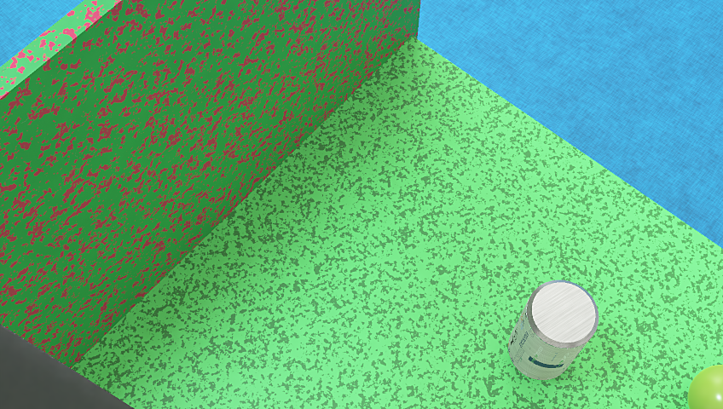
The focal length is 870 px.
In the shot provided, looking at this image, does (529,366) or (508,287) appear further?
(508,287)

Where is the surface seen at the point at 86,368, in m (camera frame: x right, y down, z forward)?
(-0.284, 0.169, 0.895)

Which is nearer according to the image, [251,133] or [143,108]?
[143,108]

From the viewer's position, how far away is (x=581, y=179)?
99.1 cm

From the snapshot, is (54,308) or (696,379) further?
(696,379)

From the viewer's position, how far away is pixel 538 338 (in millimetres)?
790

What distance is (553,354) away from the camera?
2.638ft

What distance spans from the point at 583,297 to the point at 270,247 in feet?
1.129

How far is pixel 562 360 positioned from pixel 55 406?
0.540 m

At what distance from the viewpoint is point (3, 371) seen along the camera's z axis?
13.37 inches

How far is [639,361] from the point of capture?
0.898m

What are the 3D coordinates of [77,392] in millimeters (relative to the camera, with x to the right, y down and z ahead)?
(-140, 93, 427)

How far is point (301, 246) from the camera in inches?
37.59

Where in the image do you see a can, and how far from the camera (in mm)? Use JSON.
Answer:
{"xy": [552, 329], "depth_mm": 786}

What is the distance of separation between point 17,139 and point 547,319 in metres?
0.474

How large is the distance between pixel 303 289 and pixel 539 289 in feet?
0.856

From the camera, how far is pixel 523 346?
0.835 meters

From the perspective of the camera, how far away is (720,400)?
2.690 feet
